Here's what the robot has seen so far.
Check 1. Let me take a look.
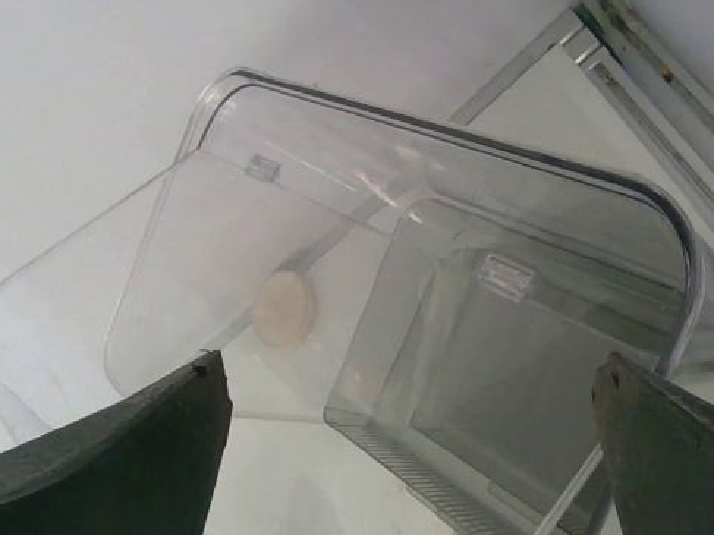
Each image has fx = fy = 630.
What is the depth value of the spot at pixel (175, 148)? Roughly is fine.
22 inches.
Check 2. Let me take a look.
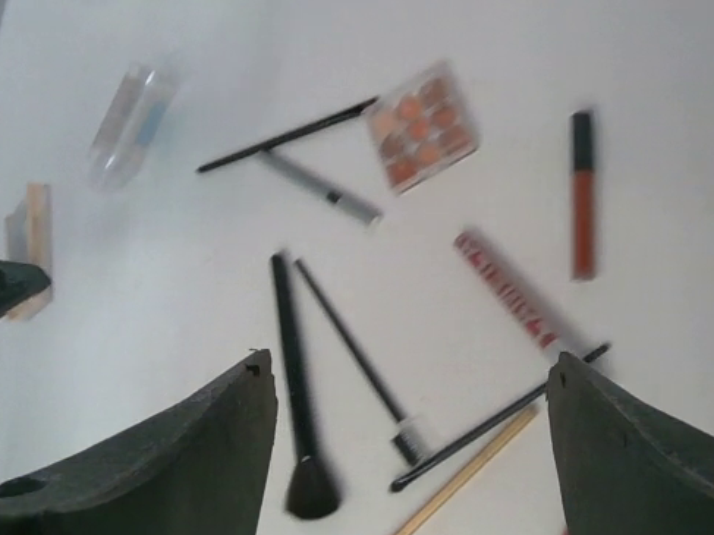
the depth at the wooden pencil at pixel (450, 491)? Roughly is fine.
15 inches.
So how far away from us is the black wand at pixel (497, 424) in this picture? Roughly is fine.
15 inches.
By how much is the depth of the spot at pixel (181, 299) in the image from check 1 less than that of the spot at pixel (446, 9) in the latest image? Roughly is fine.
5 inches.
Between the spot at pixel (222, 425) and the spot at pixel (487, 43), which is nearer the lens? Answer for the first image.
The spot at pixel (222, 425).
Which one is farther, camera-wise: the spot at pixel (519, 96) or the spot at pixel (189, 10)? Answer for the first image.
The spot at pixel (519, 96).
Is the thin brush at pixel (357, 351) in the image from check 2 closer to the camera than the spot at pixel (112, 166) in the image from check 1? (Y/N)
Y.
